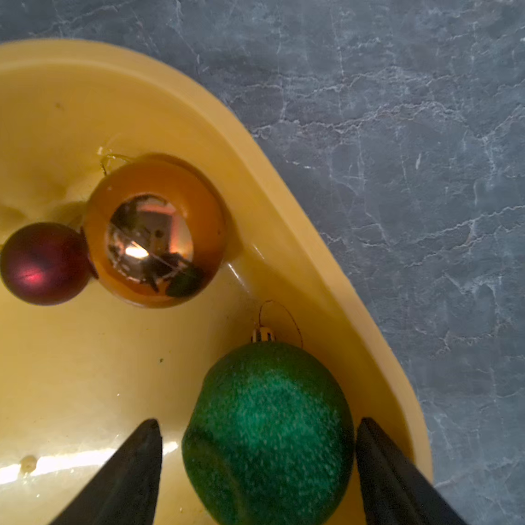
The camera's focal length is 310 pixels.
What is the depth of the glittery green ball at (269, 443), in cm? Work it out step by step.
Actual size: about 4.7 cm
Endpoints: (196, 403), (347, 486)
Size in the image = sqrt((347 - 196)^2 + (486 - 403)^2) = 172 px
Depth = focal length * actual size / size in the image = 310 * 4.7 / 172 = 8.5 cm
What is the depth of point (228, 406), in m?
0.086
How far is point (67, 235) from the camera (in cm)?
11.0
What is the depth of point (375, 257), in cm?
15.6
